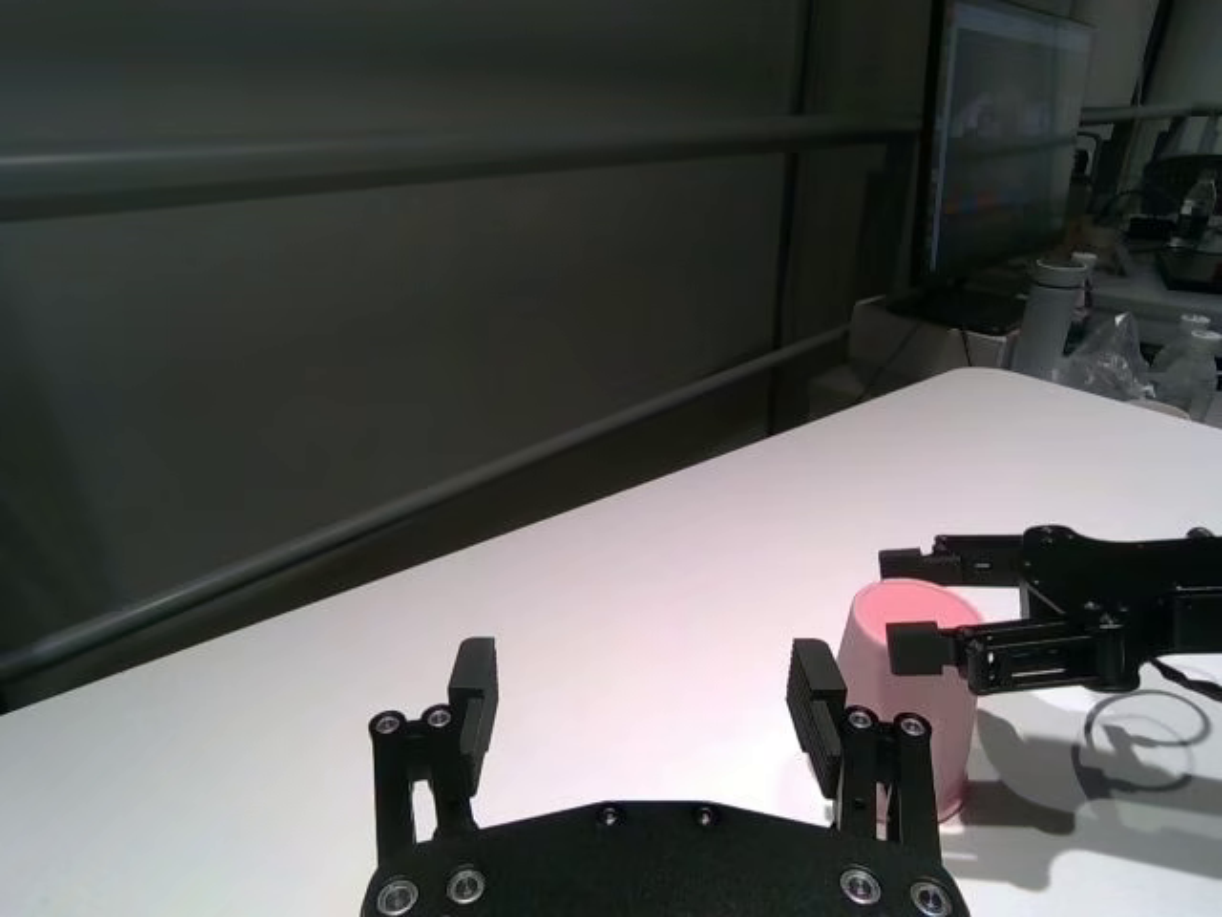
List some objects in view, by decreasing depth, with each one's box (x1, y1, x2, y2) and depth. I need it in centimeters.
1. clear plastic bottle: [1169, 168, 1218, 248]; 175.9 cm
2. flat screen monitor: [915, 0, 1092, 281]; 107.5 cm
3. clear plastic bag: [1054, 313, 1153, 401]; 105.1 cm
4. clear plastic bottle: [1155, 329, 1222, 420]; 97.9 cm
5. clear plastic bottle: [1151, 313, 1211, 374]; 97.8 cm
6. pink cup: [838, 579, 981, 820]; 28.5 cm

